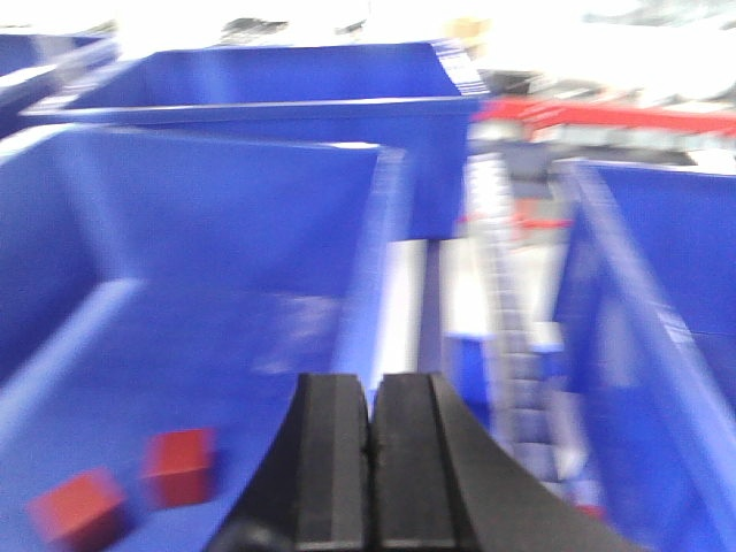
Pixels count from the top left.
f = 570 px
Q: What's the spatial distance between the red cube at column 179, row 457 and the large blue bin at column 645, row 311?
A: 31.0cm
Q: In this image, is the red cube at column 179, row 457 narrower than 2cm? (Y/N)
A: N
Q: How far from the camera would you say the red cube at column 179, row 457 is?
A: 37.9cm
Q: Give me the range from the camera to the large blue bin at column 645, row 311.
A: 34.0cm
